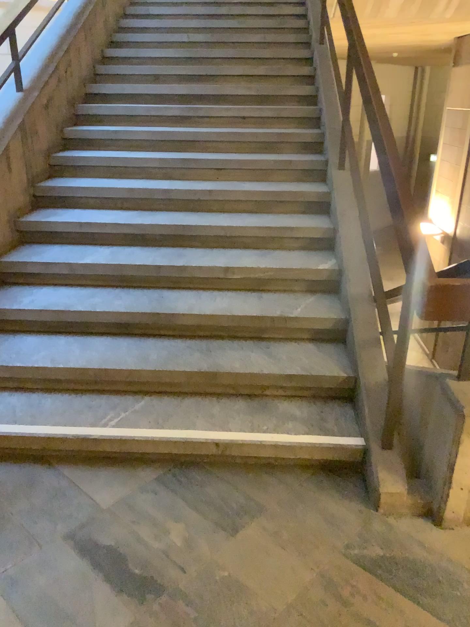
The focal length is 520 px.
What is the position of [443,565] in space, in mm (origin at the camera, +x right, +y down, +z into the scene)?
(709, 878, 1761)

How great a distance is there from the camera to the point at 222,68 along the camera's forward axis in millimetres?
4539

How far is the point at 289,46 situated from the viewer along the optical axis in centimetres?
463

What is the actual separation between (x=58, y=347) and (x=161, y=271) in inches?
27.8

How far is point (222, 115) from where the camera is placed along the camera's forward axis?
419 centimetres

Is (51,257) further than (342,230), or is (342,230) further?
(51,257)

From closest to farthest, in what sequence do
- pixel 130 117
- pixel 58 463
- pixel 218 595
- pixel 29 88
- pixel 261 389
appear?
pixel 218 595, pixel 58 463, pixel 261 389, pixel 29 88, pixel 130 117

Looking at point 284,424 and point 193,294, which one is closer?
point 284,424

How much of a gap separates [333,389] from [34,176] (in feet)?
7.72

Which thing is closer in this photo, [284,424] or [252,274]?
[284,424]

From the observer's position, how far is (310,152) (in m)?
3.82

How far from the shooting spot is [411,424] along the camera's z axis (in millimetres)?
2094

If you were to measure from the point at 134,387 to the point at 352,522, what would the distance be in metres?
1.14

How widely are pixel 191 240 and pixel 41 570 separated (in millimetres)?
1970

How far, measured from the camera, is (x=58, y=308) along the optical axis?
2787 millimetres

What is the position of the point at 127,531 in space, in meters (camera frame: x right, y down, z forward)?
(-0.39, 0.81, 1.88)

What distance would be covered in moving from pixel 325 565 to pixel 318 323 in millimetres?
1196

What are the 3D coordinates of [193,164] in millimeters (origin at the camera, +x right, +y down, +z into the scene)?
(-292, -1023, 3730)

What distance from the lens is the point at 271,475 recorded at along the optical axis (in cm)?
217

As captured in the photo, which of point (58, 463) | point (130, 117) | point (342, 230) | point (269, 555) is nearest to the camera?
point (269, 555)

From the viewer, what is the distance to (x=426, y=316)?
1591mm

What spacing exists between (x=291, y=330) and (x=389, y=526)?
105 cm

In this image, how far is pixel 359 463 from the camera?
220 centimetres
